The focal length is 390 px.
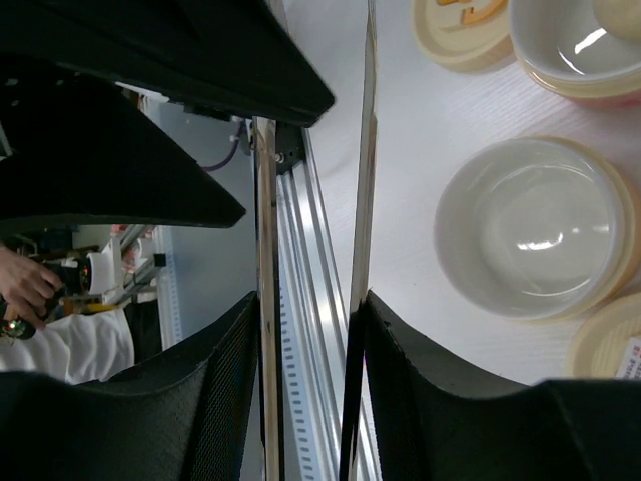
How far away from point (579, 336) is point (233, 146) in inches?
20.16

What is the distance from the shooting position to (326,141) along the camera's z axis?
0.452 m

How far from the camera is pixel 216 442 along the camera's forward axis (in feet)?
0.252

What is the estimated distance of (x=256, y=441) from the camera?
1.819ft

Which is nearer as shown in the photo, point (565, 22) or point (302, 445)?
point (565, 22)

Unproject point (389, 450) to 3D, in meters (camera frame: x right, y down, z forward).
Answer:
(0.016, 0.048, 0.091)

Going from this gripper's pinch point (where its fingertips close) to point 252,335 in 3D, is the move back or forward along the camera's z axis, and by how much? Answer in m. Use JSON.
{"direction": "back", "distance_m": 0.032}

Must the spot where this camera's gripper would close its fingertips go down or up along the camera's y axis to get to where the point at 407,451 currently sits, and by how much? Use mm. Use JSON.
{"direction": "down", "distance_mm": 19}

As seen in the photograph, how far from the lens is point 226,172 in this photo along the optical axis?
0.632m

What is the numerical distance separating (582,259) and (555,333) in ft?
0.184

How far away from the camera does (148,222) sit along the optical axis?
16.1cm

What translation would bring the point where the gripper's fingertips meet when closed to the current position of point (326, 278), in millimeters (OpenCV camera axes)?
(10, 19, 301)

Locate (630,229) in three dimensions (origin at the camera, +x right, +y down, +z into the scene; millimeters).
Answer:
(161, -7, 202)

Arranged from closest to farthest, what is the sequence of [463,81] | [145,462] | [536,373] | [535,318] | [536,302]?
1. [145,462]
2. [535,318]
3. [536,302]
4. [536,373]
5. [463,81]

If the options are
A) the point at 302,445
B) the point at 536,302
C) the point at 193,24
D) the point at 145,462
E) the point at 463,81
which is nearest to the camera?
the point at 145,462

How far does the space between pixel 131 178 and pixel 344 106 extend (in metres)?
0.312

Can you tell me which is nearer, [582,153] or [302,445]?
[582,153]

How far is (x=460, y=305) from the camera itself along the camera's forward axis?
0.320 metres

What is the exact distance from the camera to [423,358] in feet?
0.282

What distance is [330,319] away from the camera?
44.3 cm

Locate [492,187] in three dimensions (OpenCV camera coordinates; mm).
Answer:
(123, -40, 280)

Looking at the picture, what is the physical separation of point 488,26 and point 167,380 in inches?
12.78

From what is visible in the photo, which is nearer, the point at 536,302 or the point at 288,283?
the point at 536,302

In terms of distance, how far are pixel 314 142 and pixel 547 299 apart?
0.307 m

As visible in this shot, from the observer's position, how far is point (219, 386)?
0.081m

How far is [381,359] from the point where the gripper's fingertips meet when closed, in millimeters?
51

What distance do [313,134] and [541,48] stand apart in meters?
0.269
